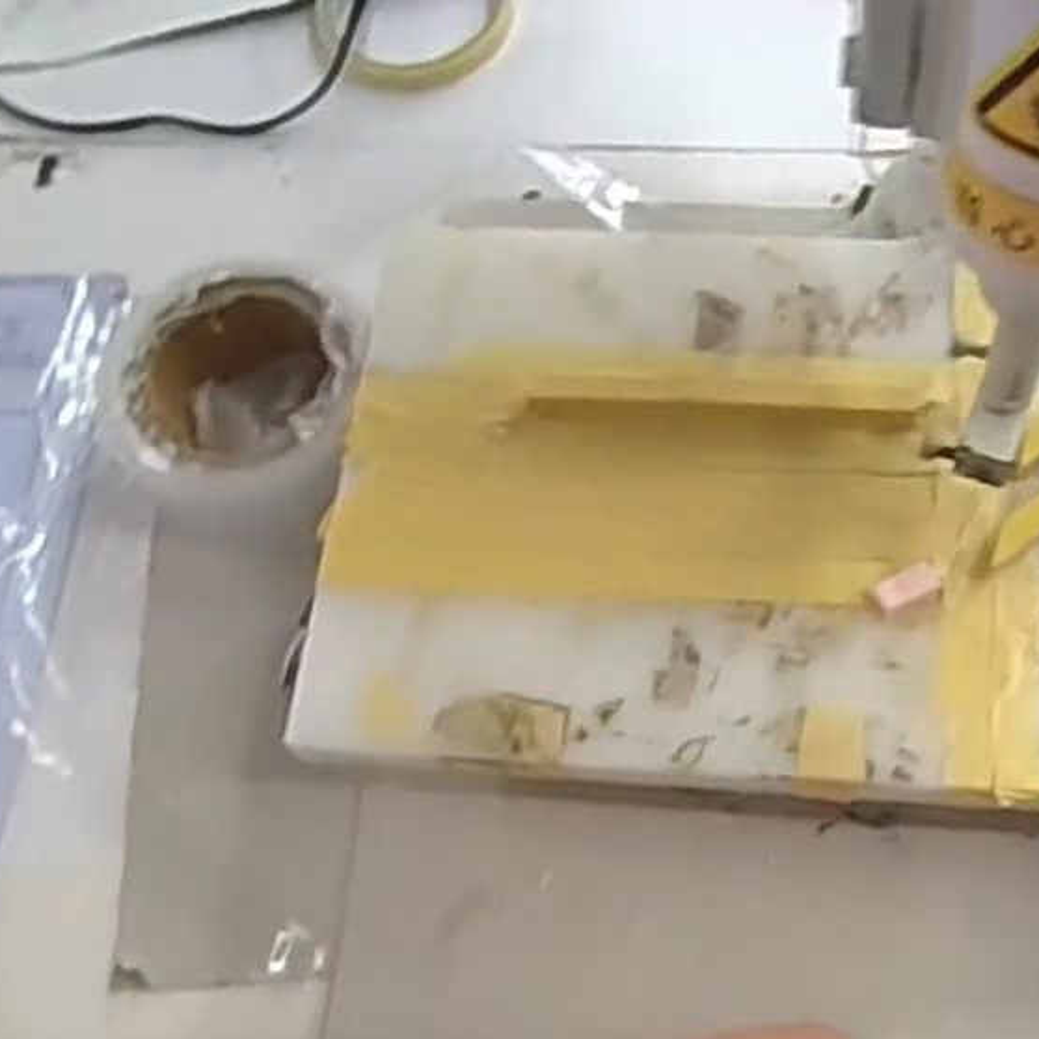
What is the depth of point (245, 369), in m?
0.484
